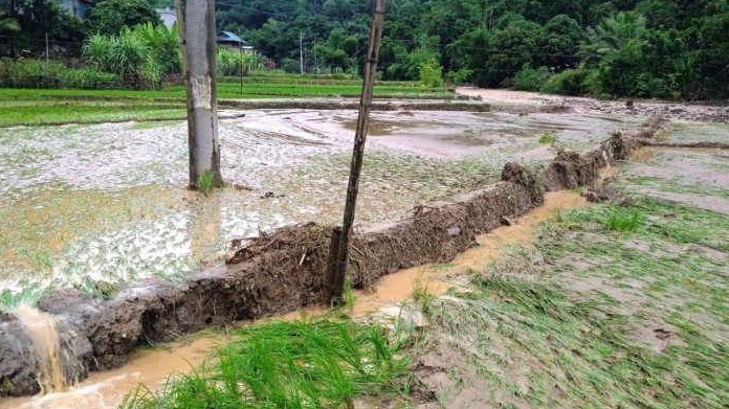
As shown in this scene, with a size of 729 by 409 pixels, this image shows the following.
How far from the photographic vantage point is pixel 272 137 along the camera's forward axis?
482 inches

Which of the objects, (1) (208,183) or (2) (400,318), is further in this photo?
(1) (208,183)

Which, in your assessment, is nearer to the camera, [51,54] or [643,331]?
[643,331]

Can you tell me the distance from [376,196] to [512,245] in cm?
187

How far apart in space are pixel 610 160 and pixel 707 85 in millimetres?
22051

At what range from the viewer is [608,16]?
4324cm

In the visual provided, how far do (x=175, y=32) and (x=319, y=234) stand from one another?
27.6 metres

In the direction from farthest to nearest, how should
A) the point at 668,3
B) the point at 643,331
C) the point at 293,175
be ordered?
the point at 668,3 → the point at 293,175 → the point at 643,331

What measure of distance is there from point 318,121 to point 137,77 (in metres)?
13.5

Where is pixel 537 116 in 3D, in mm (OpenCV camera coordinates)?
(6979, -3541, 21829)

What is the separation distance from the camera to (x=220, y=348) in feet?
9.30

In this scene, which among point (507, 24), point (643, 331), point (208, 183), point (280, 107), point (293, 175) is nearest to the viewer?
point (643, 331)

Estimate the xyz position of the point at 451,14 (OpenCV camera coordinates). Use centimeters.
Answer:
(863, -1880, 5366)

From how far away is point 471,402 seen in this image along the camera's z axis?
2.28 metres

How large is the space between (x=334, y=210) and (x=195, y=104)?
204 cm

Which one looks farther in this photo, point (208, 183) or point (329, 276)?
point (208, 183)

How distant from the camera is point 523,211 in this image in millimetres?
6180

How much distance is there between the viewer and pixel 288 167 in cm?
808

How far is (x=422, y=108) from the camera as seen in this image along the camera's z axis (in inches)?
923

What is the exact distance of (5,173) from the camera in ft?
22.4

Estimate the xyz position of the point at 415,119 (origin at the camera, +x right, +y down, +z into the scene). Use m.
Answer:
(1.75, -2.92, 18.72)

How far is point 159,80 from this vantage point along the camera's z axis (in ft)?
87.2

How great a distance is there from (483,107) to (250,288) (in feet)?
73.6
